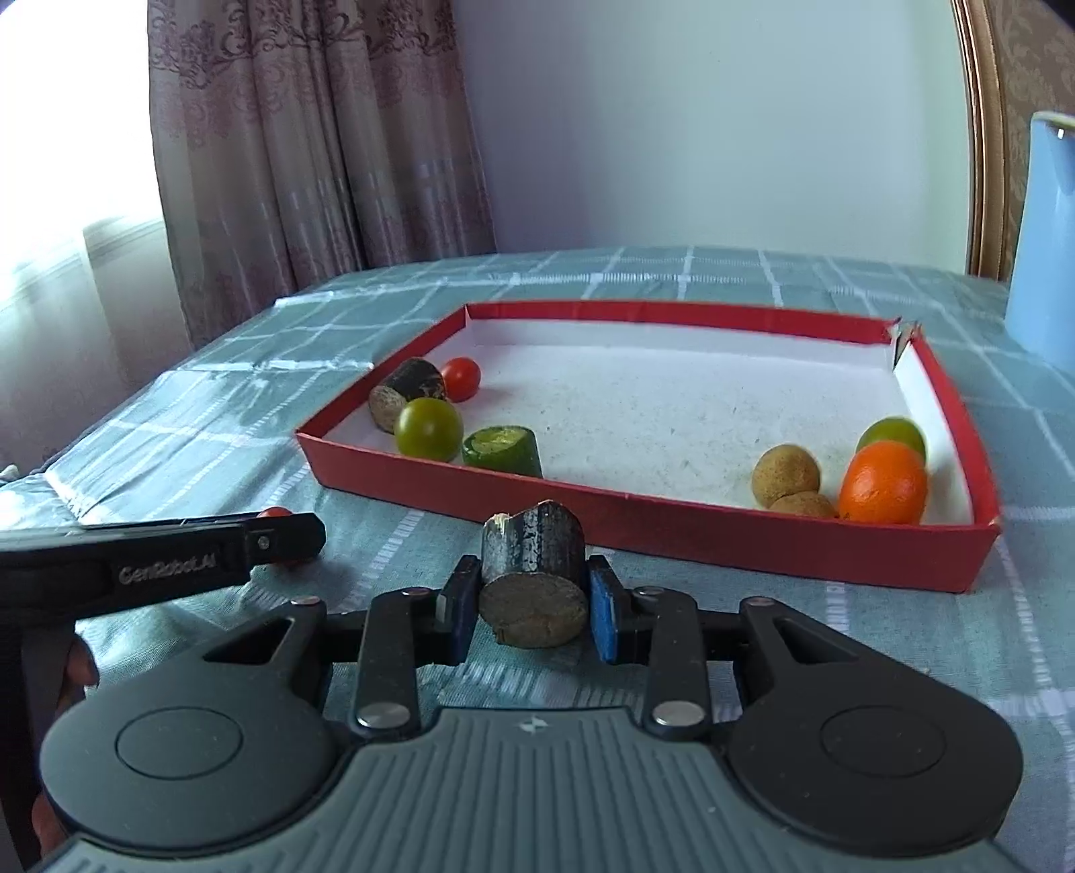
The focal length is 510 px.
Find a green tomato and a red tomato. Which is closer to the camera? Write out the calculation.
Green tomato: at (427, 426), depth ≈ 23.6 cm
Red tomato: at (461, 374), depth ≈ 29.7 cm
Comparison: 23.6 < 29.7
Answer: green tomato
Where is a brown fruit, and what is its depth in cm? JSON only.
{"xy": [785, 471], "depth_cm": 17.5}
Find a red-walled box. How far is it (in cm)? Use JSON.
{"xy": [651, 407], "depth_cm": 26.9}
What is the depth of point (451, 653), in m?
0.09
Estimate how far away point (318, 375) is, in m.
0.39
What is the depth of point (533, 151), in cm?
114.3
